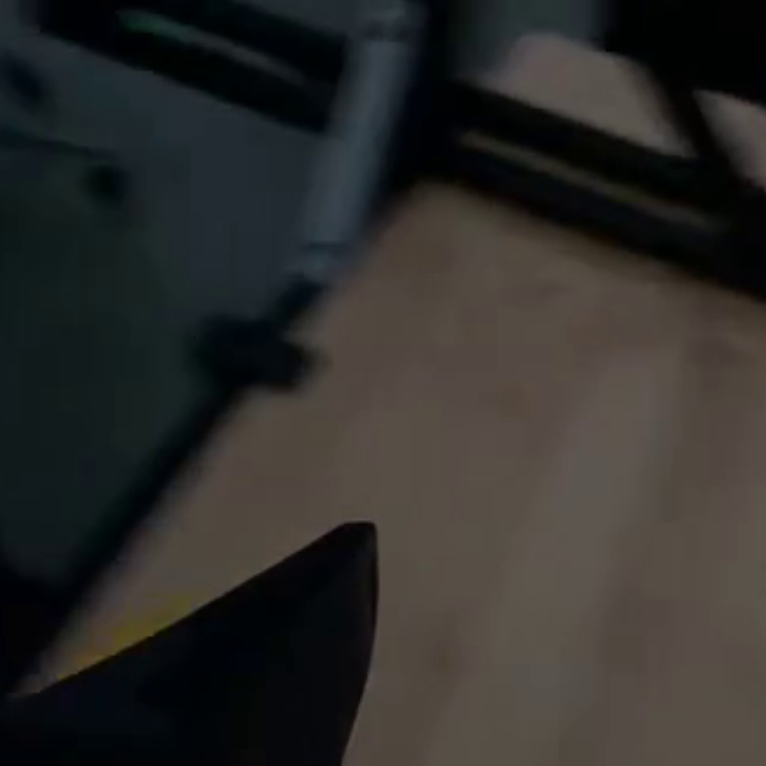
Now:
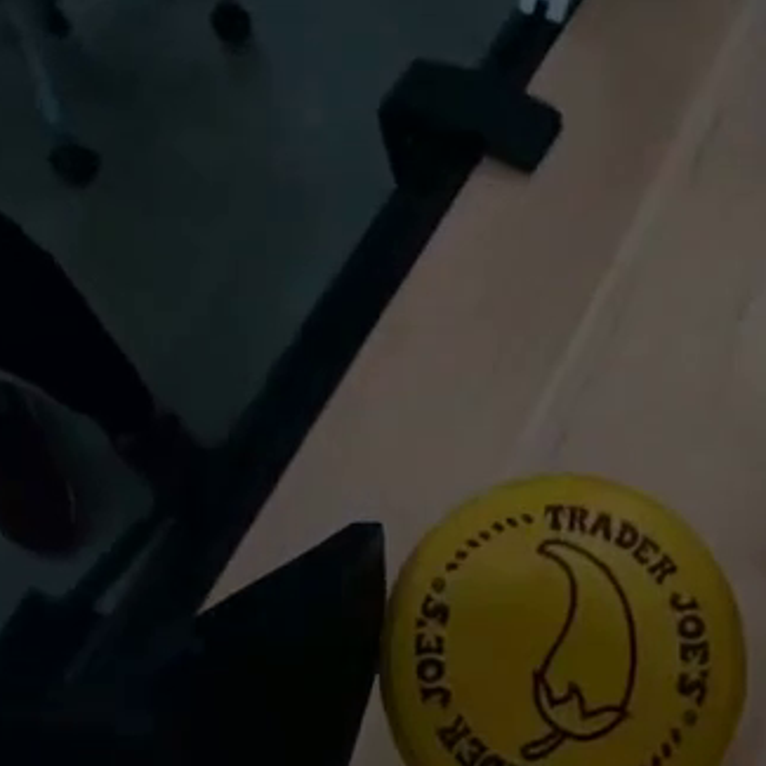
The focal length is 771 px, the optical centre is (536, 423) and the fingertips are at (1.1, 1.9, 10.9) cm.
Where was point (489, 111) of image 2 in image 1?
[263, 350]
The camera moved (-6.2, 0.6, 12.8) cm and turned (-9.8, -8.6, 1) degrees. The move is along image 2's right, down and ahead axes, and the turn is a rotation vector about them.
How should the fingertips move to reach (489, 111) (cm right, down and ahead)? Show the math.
In image 1: (263, 350)
Lens distortion: small
With the camera's turn undone = (263, 350) rotated by (9.8, 8.6, -1) degrees = (379, 223)
Shift in y = 223 − 111 = 112 px
Pixels from centre = 223 − 423 = -200 px
Depth = (focal length × move down − pixels from centre × move ahead) ÷ shift = (771 × 0.6 − (-200) × 12.8) ÷ 112 = (462.6 − (-2560)) ÷ 112 = 3022.6 ÷ 112 = 27.0 cm
Right of the camera = (x − centre x) × depth ÷ focal length = (489 − 536) × 27.0 ÷ 771 = -1.6 cm
Down from the camera = (y − centre y) × depth ÷ focal length = (111 − 423) × 27.0 ÷ 771 = -10.9 cm
Offset = (right, down, depth) − fingertips = (-1.6, -10.9, 27.0) − (1.1, 1.9, 10.9) = (-2.7, -12.8, 16.1) cm
Between the fingers? no
